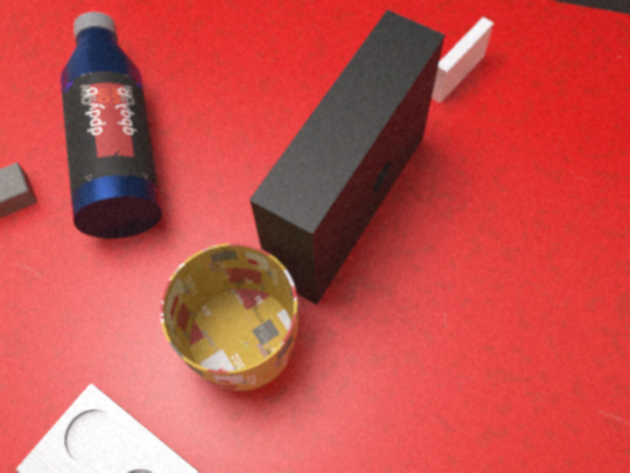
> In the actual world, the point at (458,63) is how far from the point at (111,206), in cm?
25.3 cm
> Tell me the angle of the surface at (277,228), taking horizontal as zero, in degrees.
90 degrees
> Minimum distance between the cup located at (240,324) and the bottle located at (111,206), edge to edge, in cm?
5.7 cm
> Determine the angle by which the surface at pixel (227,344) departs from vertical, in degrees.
90 degrees
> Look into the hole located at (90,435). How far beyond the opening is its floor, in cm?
0.6 cm
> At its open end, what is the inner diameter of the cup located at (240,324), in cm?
7.2 cm
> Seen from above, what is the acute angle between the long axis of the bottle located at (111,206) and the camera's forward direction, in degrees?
10 degrees
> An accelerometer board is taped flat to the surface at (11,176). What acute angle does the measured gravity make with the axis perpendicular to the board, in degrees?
0 degrees
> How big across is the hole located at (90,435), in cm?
3.0 cm
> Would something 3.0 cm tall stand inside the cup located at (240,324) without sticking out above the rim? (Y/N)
Y
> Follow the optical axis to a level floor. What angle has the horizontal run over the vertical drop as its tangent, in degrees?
25 degrees
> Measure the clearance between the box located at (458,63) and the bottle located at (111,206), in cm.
20.1 cm
